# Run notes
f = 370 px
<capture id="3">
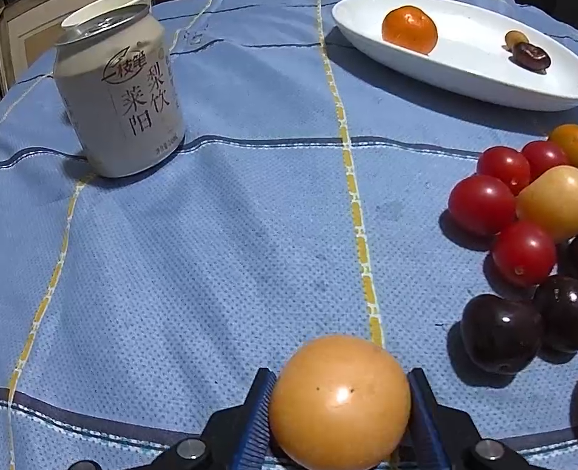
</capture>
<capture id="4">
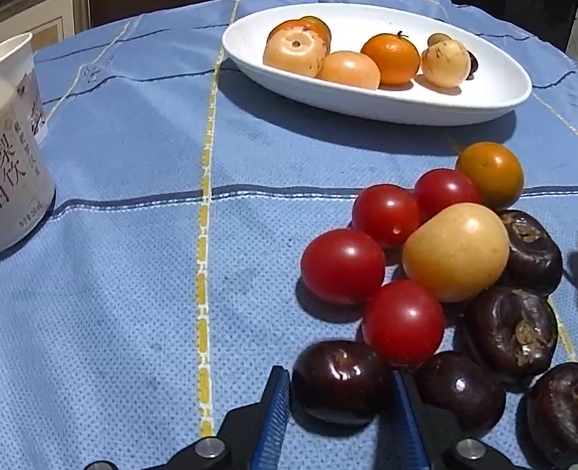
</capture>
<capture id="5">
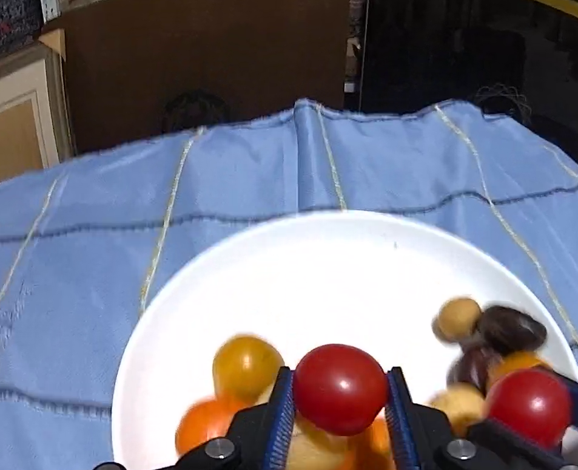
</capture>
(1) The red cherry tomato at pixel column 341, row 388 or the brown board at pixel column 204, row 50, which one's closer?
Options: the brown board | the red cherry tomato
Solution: the red cherry tomato
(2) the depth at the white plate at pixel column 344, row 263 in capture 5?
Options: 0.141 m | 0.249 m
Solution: 0.249 m
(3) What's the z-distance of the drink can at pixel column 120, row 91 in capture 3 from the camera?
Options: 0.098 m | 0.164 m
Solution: 0.164 m
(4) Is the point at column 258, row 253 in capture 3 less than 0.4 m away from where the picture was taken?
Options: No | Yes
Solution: Yes
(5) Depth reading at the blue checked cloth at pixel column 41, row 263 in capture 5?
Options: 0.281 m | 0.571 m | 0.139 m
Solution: 0.281 m
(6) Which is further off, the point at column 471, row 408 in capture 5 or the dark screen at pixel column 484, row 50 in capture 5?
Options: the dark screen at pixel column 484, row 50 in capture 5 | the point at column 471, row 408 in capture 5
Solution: the dark screen at pixel column 484, row 50 in capture 5
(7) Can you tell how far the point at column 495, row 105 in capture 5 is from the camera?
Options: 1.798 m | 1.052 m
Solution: 1.052 m
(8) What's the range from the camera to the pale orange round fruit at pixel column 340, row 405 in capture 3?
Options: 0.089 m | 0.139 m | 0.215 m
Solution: 0.089 m
